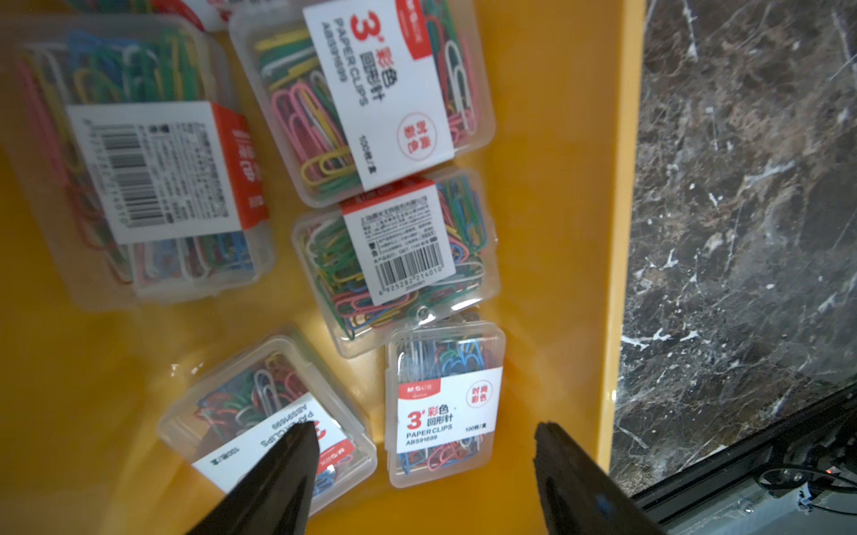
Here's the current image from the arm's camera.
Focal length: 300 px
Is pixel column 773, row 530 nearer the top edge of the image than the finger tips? no
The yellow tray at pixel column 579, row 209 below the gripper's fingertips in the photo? no
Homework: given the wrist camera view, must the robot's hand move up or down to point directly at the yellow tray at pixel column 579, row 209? up
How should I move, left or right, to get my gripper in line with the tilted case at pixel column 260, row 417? left
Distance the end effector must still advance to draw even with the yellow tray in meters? about 0.021m
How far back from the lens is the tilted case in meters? about 0.108m
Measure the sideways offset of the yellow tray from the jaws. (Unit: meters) right: 0.044m
